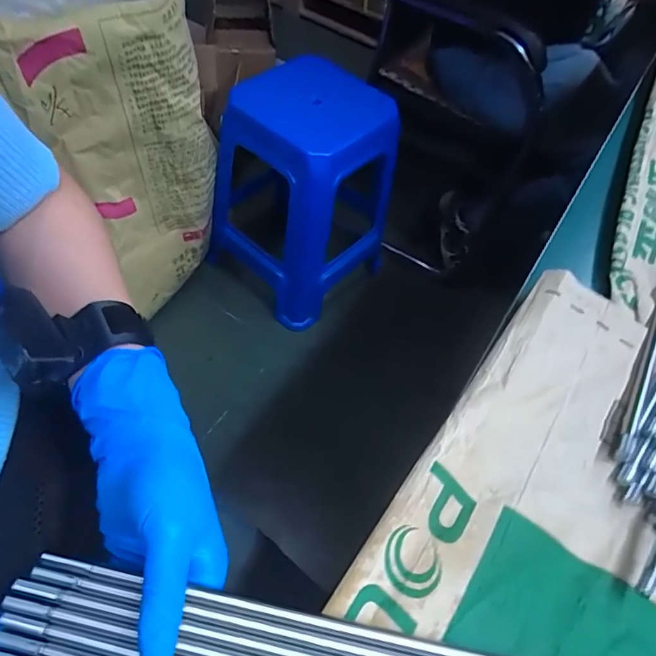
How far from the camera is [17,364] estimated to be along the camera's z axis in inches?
9.29

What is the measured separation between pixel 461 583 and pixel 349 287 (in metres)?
1.172

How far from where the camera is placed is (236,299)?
1282mm

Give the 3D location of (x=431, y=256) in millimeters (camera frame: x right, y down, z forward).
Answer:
(293, -200, 1413)

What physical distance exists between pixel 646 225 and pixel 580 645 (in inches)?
13.36

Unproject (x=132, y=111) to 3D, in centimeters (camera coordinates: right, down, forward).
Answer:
(-37.0, -40.6, 89.8)

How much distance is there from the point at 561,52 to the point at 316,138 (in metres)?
0.496

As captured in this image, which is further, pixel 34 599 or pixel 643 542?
pixel 643 542

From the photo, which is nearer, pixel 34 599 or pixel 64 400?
pixel 34 599

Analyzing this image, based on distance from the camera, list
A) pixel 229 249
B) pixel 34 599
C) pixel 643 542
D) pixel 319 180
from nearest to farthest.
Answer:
1. pixel 34 599
2. pixel 643 542
3. pixel 319 180
4. pixel 229 249

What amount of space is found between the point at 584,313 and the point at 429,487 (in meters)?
0.179

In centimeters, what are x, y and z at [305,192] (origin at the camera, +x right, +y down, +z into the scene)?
(-5.2, -28.5, 103.1)

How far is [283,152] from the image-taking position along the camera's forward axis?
981 mm

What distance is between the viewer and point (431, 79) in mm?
1194

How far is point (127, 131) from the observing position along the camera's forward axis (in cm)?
91.8

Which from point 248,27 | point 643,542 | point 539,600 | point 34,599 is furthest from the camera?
point 248,27

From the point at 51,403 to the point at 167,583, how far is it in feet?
0.523

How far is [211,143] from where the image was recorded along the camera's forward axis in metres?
1.059

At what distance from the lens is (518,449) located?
0.967ft

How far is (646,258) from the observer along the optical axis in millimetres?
416

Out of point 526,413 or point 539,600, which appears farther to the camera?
point 526,413

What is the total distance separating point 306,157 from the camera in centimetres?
96.5

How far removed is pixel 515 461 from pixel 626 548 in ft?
0.240
